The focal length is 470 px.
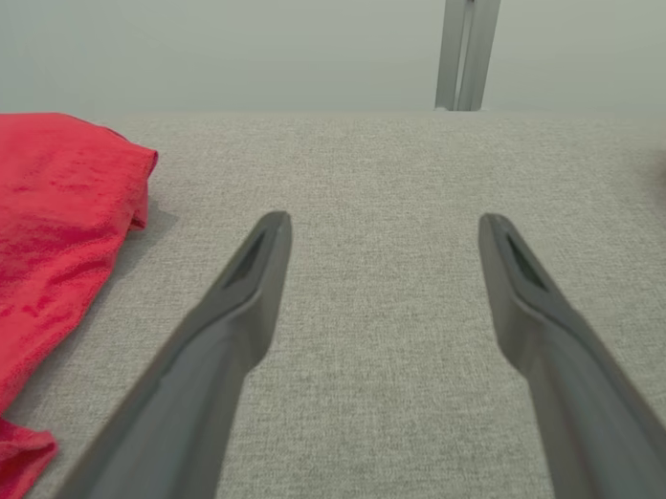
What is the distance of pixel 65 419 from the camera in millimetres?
204

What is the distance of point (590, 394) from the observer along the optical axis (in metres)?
0.065

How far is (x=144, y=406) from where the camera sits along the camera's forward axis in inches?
2.58

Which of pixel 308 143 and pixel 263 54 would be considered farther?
pixel 263 54

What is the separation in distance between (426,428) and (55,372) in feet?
0.535

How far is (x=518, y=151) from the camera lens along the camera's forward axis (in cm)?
35.7

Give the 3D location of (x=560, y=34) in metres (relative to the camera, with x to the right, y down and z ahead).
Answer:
(0.344, -0.325, 0.654)

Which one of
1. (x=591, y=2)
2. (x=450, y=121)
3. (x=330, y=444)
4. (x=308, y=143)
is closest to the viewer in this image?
(x=330, y=444)

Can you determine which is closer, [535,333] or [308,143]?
[535,333]

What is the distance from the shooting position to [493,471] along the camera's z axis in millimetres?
182

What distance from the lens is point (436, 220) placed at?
0.947ft

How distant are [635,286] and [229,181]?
259mm

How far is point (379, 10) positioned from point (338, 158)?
411 mm

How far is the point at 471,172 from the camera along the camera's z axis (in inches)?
13.07

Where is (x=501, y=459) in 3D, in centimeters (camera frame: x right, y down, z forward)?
(6.6, 8.2, 18.5)

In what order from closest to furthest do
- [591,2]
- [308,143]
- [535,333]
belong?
[535,333] → [308,143] → [591,2]

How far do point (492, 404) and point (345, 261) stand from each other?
0.346ft

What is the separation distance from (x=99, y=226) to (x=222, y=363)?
201 mm

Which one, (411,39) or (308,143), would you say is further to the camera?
(411,39)

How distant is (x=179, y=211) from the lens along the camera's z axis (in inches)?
11.93

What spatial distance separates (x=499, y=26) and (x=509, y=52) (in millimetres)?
45

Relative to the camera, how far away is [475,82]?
708mm

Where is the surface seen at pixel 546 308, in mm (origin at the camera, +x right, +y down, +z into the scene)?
(37, 10, 78)
